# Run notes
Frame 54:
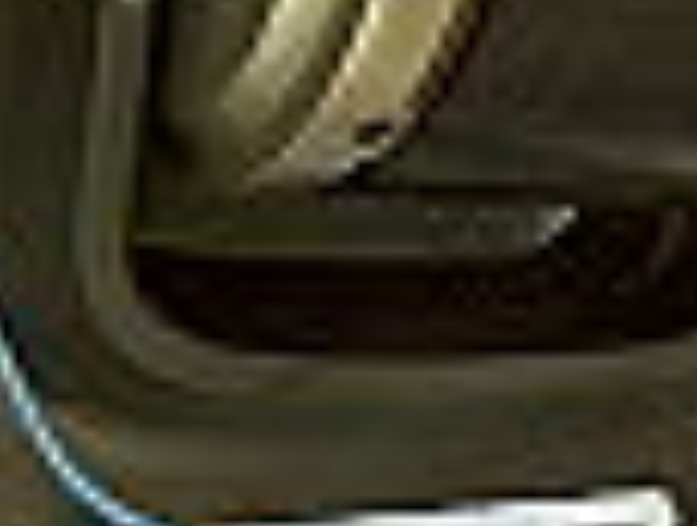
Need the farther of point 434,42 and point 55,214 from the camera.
point 55,214
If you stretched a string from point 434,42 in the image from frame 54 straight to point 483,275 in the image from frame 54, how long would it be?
16.9 cm
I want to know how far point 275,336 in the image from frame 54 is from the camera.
26.4 cm
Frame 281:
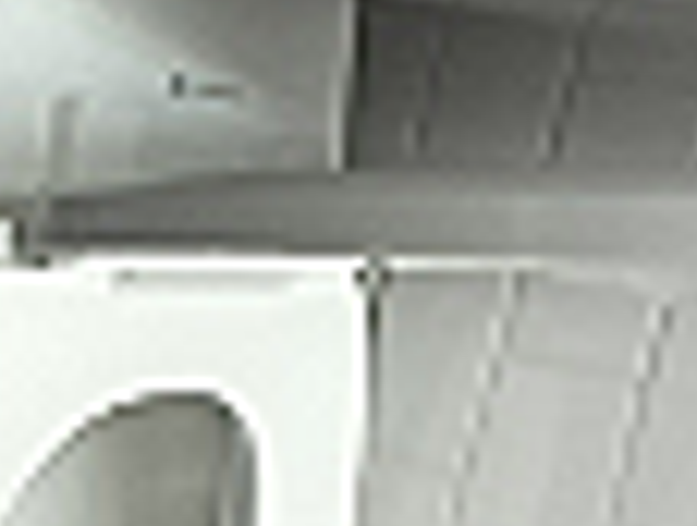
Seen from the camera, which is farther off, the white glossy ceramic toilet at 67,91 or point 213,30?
point 213,30
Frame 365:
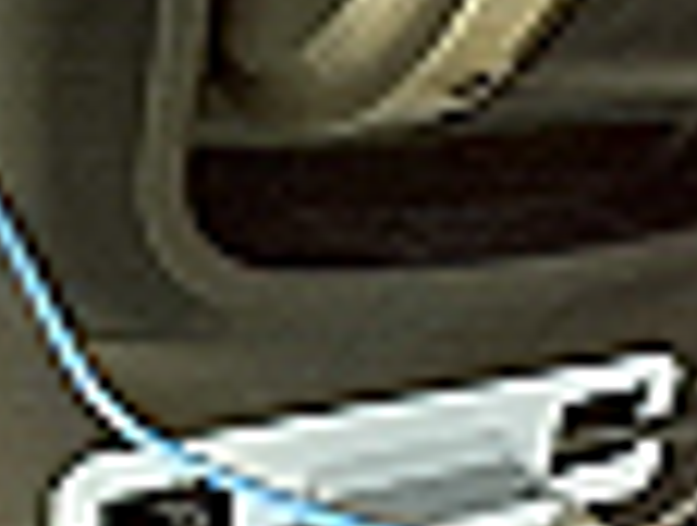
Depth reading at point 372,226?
28.6 cm
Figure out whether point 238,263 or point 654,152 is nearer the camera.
point 238,263
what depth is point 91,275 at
24.2 cm
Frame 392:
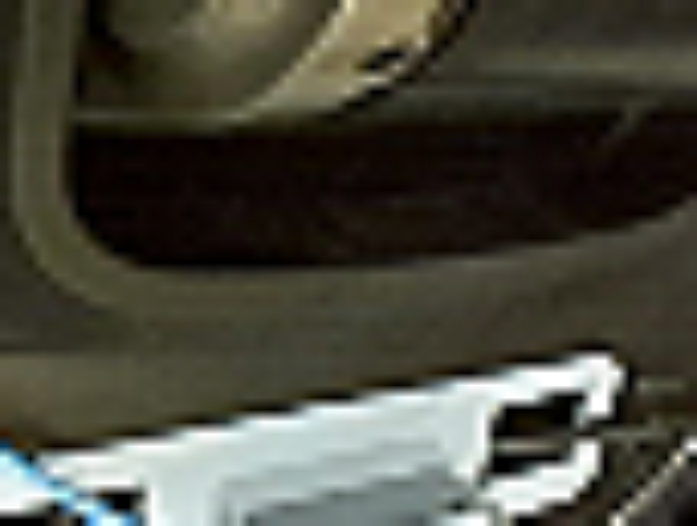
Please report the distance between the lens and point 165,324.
24.8 cm
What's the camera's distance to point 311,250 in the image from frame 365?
26.4 cm
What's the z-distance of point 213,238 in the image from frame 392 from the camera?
24.0 cm
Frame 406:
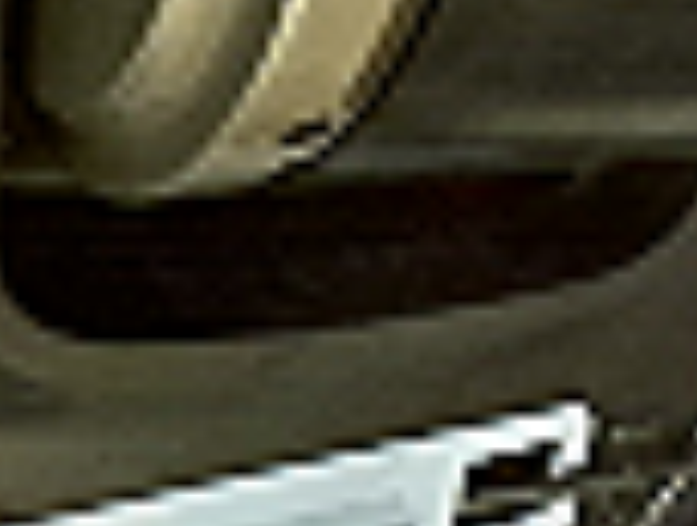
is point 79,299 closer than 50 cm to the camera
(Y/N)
Y
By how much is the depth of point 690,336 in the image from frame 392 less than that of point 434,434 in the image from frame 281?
32.3 cm
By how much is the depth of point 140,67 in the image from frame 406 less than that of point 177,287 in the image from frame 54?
12.0 cm
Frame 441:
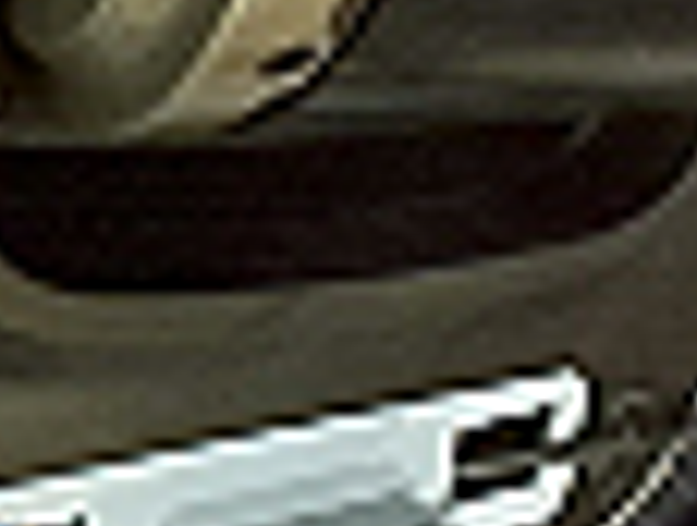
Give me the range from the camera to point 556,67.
18.3 cm
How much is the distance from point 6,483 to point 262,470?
7.0 cm
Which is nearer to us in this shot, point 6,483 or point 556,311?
point 6,483
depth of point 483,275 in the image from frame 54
34.5 cm
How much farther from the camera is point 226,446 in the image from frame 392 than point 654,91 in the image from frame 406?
9.3 cm
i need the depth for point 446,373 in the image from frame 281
70.6 cm
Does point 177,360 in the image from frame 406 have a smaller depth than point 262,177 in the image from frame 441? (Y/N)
Y
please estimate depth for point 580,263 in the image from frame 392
29.3 cm
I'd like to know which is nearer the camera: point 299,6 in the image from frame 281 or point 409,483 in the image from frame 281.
point 299,6 in the image from frame 281
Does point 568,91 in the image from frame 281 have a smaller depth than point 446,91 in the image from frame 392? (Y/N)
N
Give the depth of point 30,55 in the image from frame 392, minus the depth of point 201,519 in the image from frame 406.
-9.0 cm
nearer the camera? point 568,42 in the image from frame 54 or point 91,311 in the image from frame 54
point 568,42 in the image from frame 54
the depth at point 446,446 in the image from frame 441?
31.9 cm
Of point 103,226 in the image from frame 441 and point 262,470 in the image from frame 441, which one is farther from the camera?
point 262,470 in the image from frame 441
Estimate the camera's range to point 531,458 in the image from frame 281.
68.4 cm
